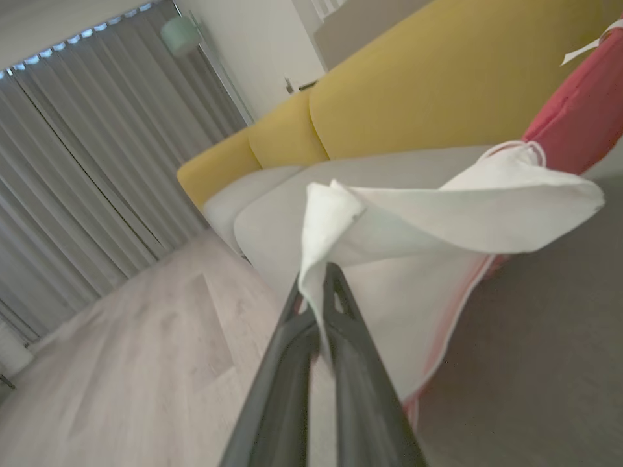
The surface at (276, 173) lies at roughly 182 cm from the camera.
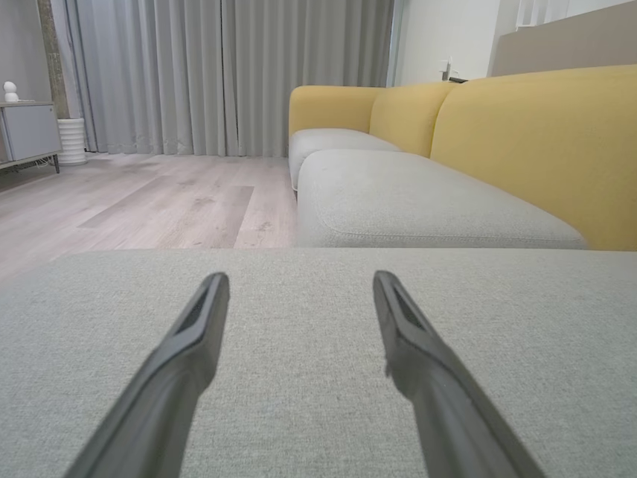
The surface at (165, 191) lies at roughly 219 cm from the camera.
